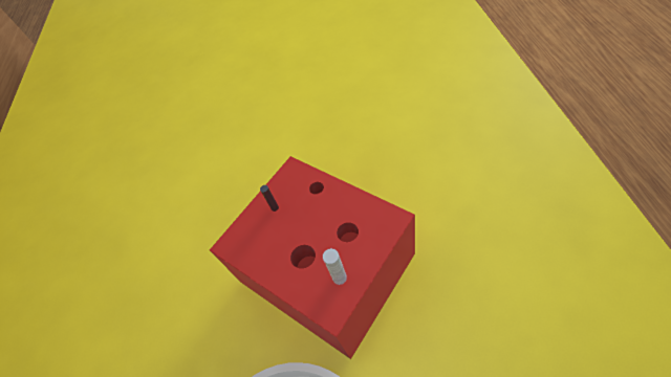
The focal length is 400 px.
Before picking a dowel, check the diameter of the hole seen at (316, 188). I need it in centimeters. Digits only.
1
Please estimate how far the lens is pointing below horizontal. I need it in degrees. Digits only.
55
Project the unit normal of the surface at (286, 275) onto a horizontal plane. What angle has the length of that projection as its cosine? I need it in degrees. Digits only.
90
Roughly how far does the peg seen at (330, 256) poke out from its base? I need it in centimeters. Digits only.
3
